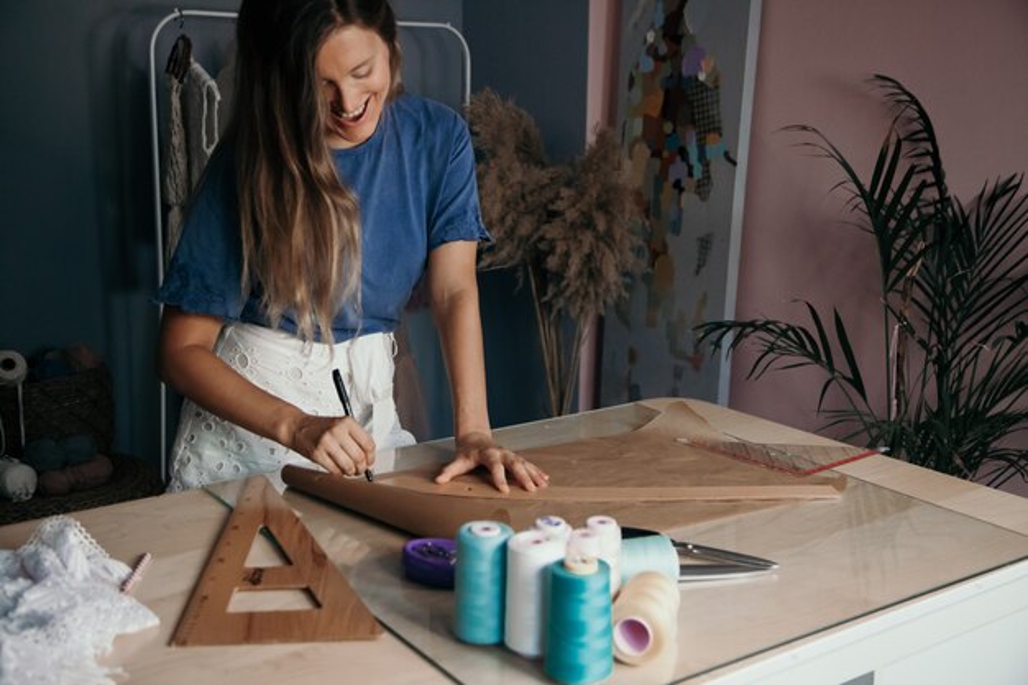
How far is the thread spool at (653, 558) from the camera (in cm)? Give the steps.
Edges: (619, 559), (679, 559)
Actual size ≈ 6.5 cm
Size in the image = 679 − 619 = 60 px
Focal length ≈ 1130 px
Depth = focal length × actual size ÷ size in the image = 1130 × 6.5 ÷ 60 = 122.4 cm
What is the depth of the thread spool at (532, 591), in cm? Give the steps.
Edges: (540, 531), (512, 651)
Actual size ≈ 11.9 cm
Size in the image = √((540 − 512)² + (651 − 531)²) = 123 px
Depth = focal length × actual size ÷ size in the image = 1130 × 11.9 ÷ 123 = 109.3 cm
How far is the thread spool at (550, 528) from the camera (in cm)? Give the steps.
Edges: (535, 519), (570, 537)
Actual size ≈ 3.8 cm
Size in the image = √((570 − 535)² + (537 − 519)²) = 39 px
Depth = focal length × actual size ÷ size in the image = 1130 × 3.8 ÷ 39 = 110.1 cm
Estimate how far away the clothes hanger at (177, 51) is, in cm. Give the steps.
Edges: (182, 9), (171, 77)
Actual size ≈ 21.0 cm
Size in the image = √((182 − 171)² + (77 − 9)²) = 69 px
Depth = focal length × actual size ÷ size in the image = 1130 × 21.0 ÷ 69 = 343.9 cm
